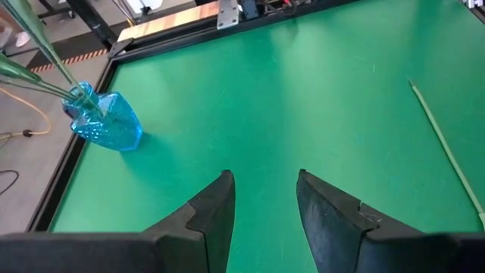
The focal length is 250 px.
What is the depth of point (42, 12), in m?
3.480
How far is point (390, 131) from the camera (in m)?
0.324
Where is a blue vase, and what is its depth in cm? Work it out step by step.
Position in the image: (104, 123)
Opposite edges: (62, 103), (142, 129)
Span in the image = sqrt((142 - 62)**2 + (129 - 103)**2) = 84 px
Real span ~ 12.5 cm
Depth = focal length * real span / span in the image = 250 * 12.5 / 84 = 37.2 cm
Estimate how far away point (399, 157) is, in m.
0.301
